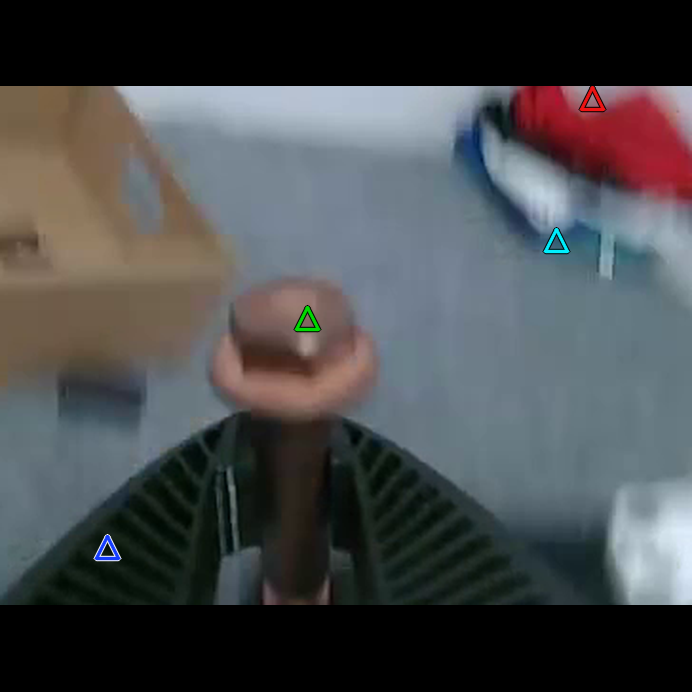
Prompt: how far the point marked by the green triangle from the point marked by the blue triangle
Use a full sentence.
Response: The Euclidean distance from the point marked by the green triangle to the point marked by the blue triangle measures 0.035 m.

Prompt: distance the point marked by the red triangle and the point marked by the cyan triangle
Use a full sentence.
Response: Going straight from the point marked by the red triangle to the point marked by the cyan triangle covers 0.194 m.

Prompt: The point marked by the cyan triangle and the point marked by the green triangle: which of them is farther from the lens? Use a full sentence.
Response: Between the point marked by the cyan triangle and the point marked by the green triangle, the object deeper in the scene is the point marked by the cyan triangle.

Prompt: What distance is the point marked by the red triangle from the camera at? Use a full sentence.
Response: The depth at the point marked by the red triangle is 0.804 m.

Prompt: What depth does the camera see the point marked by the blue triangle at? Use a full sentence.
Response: Measured from the camera, the point marked by the blue triangle is 0.102 m away.

